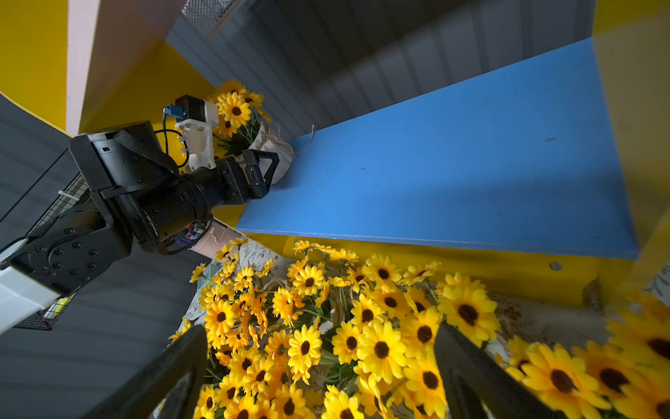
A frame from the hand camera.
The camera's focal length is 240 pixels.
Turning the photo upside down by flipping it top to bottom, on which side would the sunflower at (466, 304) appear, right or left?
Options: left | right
right
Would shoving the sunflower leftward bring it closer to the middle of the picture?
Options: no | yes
yes
